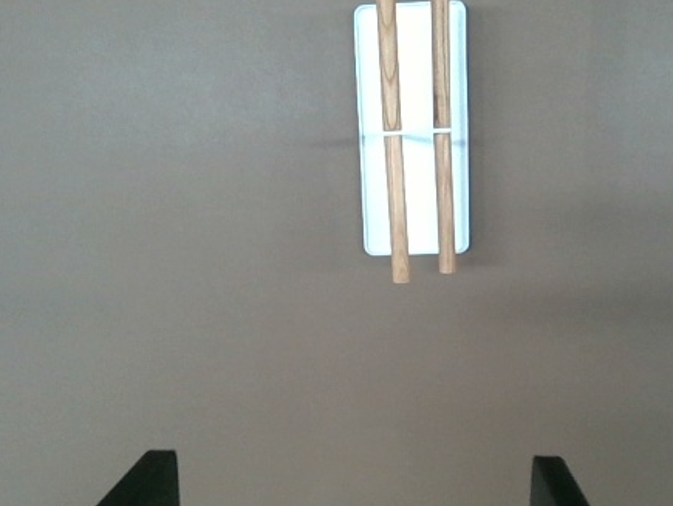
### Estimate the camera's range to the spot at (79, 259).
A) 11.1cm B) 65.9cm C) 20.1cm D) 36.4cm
B) 65.9cm

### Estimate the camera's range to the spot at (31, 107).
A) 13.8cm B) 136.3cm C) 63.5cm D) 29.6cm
C) 63.5cm

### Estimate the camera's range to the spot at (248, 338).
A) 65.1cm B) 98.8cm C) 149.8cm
A) 65.1cm

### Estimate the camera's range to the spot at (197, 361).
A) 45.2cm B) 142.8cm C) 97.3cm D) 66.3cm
D) 66.3cm

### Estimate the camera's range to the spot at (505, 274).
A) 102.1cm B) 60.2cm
B) 60.2cm

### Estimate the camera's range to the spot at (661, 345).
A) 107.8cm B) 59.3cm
B) 59.3cm

